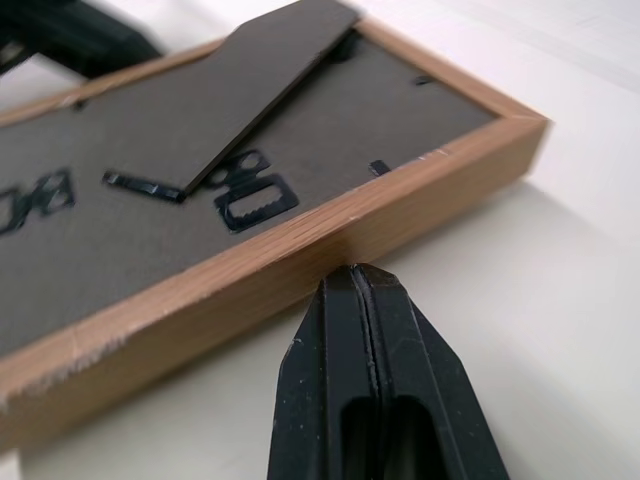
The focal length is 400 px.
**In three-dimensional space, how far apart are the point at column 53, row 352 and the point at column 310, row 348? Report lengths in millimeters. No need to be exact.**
54 millimetres

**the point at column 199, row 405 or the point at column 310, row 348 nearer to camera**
the point at column 310, row 348

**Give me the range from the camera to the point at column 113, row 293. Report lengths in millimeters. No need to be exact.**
88 millimetres

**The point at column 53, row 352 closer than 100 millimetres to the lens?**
yes

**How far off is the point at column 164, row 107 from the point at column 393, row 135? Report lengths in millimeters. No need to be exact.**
81 millimetres

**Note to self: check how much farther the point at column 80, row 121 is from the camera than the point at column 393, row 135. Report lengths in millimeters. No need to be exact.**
24 millimetres

